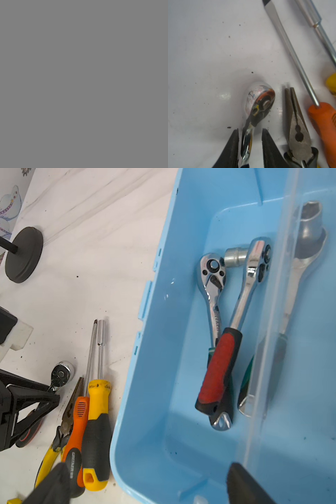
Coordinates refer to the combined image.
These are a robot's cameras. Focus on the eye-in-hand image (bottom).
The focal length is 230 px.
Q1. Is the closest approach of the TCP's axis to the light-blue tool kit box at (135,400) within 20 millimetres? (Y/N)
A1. N

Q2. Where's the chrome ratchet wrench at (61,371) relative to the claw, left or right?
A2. left

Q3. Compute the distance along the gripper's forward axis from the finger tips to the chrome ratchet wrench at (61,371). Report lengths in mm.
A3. around 206 millimetres

